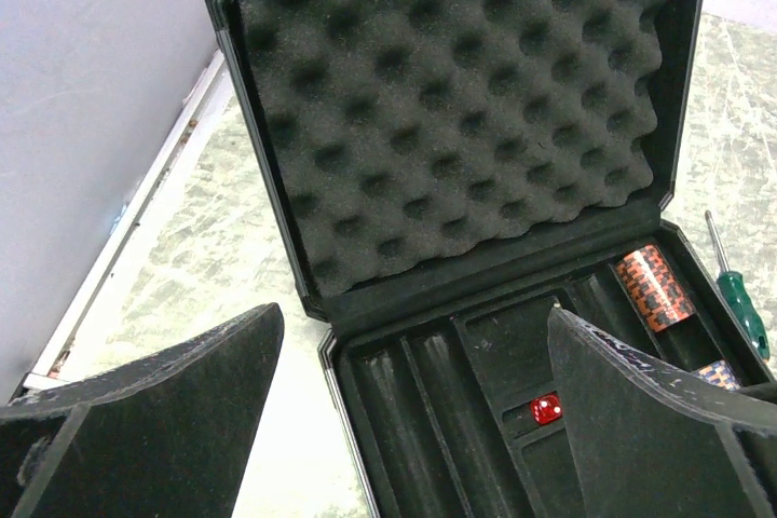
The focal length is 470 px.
fingertip-nearest of the green-handled screwdriver, the lid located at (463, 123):
The lid.
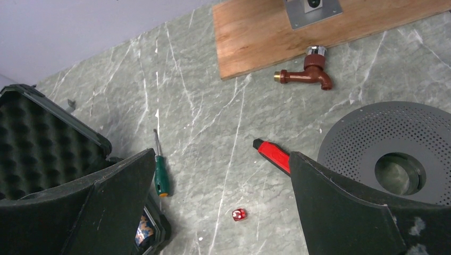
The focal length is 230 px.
fingertip-nearest of the red die, the green-handled screwdriver:
The red die.
